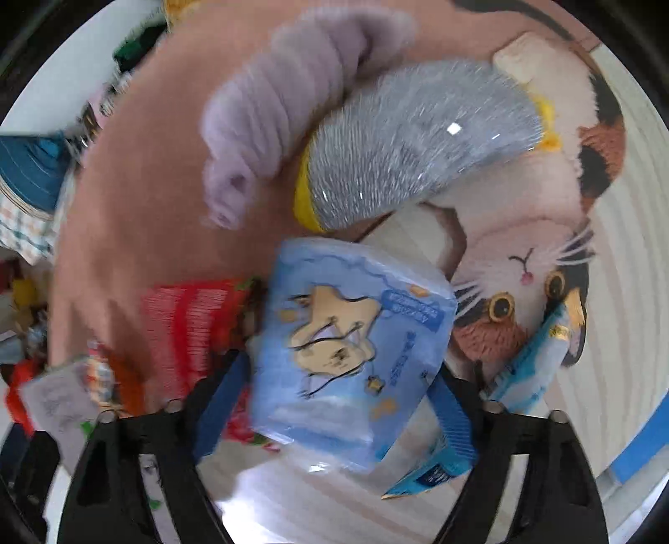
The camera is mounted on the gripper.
Q: Depth reading at the spot at pixel (293, 429)?
A: about 101 mm
Q: From the camera's point of view, is the spot at pixel (176, 260) more than 300 mm away? (yes/no)
A: no
Q: How far does the spot at pixel (245, 221) lie from the point of view of this shot?
A: about 123 mm
Q: Guess how far the spot at pixel (440, 193) is from the lens.
A: about 104 mm
Q: Tell me how far into the scene the spot at pixel (432, 207) sits, measured from the camera.
A: about 105 mm
Q: is the spot at pixel (506, 360) closer than 240 mm to the camera
(yes/no)
A: yes
